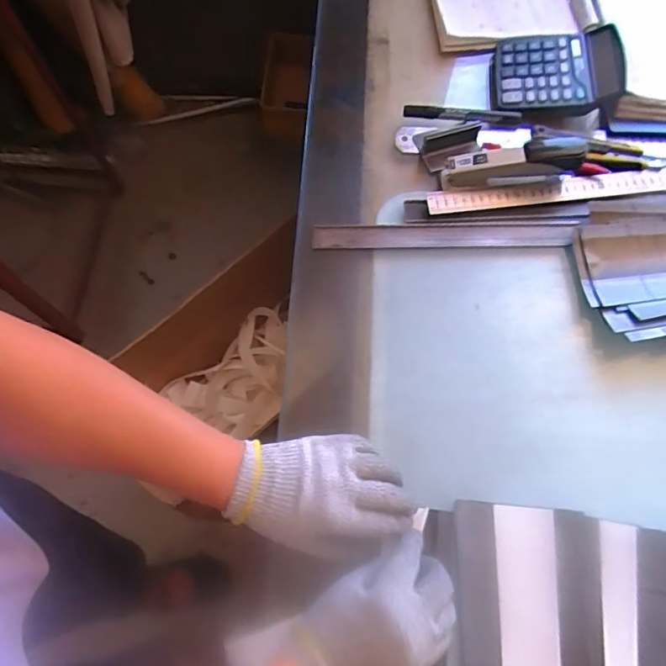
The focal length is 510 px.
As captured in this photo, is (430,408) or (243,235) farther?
(243,235)

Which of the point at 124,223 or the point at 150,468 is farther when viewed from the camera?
the point at 124,223

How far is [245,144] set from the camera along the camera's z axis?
5.448 ft

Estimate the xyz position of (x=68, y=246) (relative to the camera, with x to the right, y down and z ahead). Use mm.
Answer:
(-841, -274, 1625)

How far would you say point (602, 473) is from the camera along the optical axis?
48.2 centimetres

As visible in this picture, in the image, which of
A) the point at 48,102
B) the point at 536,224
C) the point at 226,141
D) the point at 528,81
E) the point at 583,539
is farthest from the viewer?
the point at 226,141

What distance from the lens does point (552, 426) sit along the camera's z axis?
1.645 ft

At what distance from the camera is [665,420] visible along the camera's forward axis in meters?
0.51

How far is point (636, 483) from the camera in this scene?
1.571 feet

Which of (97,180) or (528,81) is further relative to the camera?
(97,180)

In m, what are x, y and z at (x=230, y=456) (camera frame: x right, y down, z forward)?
(-0.083, 0.100, 0.414)

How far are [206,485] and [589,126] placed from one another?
619 millimetres

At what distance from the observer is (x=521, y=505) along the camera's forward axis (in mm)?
457

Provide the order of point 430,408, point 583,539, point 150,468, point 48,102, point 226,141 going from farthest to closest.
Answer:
point 226,141 > point 48,102 > point 430,408 > point 583,539 > point 150,468

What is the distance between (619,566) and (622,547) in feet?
0.05

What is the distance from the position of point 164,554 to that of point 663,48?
1389 millimetres

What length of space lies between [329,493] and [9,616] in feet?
0.80

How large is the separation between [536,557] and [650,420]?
193mm

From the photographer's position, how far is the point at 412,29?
738mm

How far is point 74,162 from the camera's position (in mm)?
1592

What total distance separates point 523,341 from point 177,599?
1018 mm

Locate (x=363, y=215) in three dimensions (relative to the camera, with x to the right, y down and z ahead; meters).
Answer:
(0.035, -0.135, 0.587)

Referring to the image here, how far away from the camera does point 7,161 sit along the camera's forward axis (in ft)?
5.32
